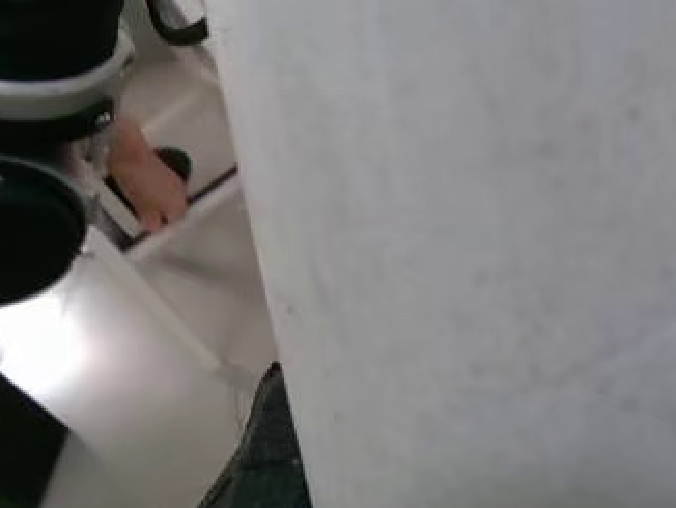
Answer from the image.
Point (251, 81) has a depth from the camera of 5.8 cm.
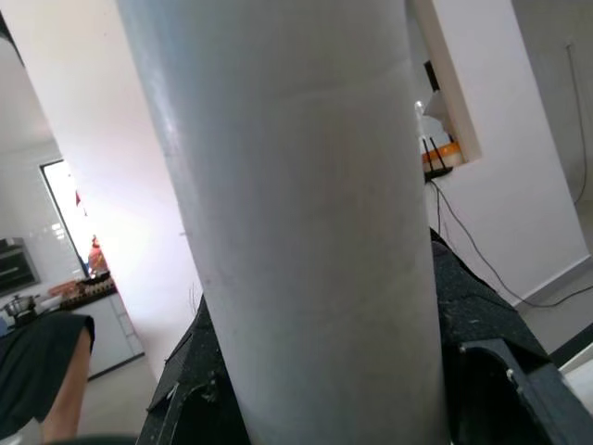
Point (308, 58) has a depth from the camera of 5.3 cm.
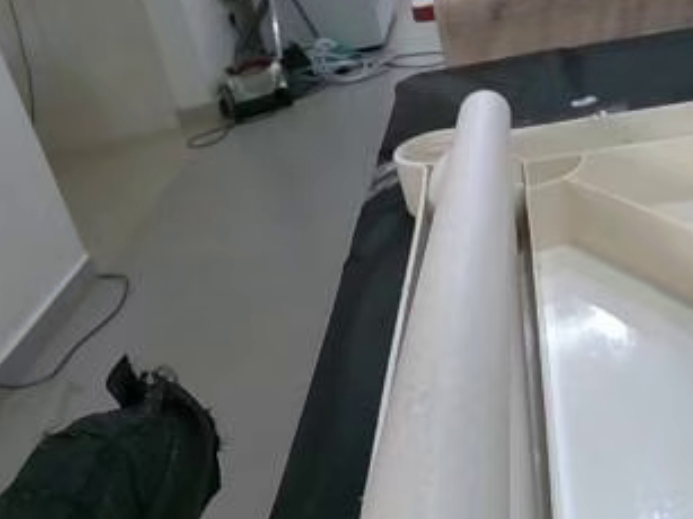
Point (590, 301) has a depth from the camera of 37.0 cm.
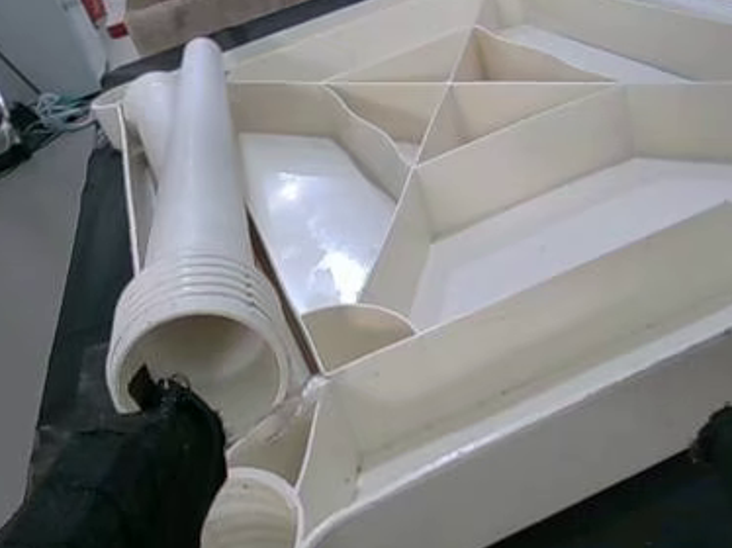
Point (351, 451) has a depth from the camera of 21.9 cm.
